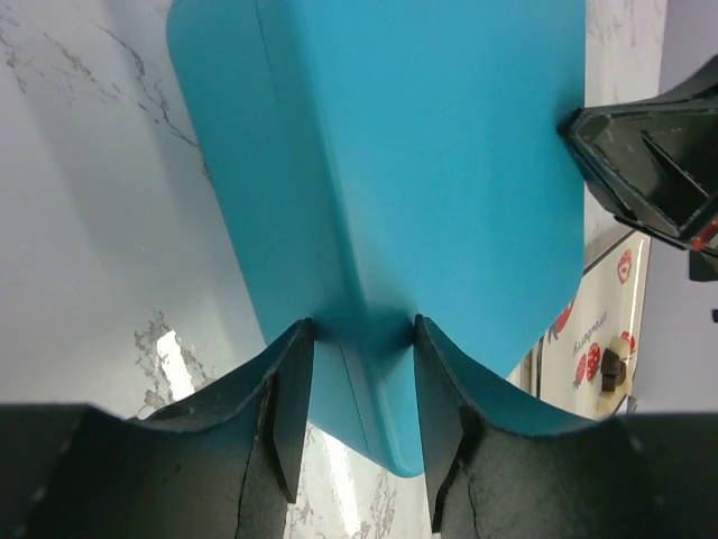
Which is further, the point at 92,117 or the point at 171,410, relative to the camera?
the point at 92,117

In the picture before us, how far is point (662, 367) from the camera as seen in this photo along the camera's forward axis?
73.2 centimetres

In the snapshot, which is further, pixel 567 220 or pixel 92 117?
pixel 567 220

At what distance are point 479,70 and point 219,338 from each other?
0.453 feet

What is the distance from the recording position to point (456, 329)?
0.165 meters

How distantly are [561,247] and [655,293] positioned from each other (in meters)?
0.591

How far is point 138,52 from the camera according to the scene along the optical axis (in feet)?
0.439

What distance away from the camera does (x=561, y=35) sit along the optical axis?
198 millimetres

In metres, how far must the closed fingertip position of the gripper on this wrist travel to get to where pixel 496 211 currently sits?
0.074

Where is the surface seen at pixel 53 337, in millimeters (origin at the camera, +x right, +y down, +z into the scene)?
(-93, 20, 130)

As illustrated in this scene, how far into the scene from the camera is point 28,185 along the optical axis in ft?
0.393

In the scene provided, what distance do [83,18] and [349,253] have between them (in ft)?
0.329

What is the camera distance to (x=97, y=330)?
0.138 m

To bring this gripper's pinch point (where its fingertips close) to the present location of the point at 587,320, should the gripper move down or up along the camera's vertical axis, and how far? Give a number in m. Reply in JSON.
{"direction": "down", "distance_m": 0.037}

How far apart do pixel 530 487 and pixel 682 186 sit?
226 mm

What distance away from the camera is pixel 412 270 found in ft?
0.465

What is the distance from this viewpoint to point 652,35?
516 mm

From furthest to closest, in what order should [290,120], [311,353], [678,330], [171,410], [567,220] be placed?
[678,330] > [567,220] > [311,353] > [290,120] > [171,410]

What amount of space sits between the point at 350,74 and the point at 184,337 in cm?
10.7

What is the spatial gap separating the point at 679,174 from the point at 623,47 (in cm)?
32.1

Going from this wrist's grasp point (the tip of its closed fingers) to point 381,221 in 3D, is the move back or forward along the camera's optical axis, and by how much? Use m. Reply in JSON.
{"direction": "back", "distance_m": 0.020}

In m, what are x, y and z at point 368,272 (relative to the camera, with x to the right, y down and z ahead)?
(0.001, 0.000, 0.128)

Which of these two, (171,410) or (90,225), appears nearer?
(171,410)

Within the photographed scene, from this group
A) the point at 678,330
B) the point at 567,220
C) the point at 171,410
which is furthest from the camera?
the point at 678,330

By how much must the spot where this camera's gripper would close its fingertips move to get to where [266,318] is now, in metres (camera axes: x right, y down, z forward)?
(-0.037, 0.000, 0.024)

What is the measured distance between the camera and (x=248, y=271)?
0.545 ft

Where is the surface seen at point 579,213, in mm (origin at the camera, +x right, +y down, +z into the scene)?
(118, -32, 242)
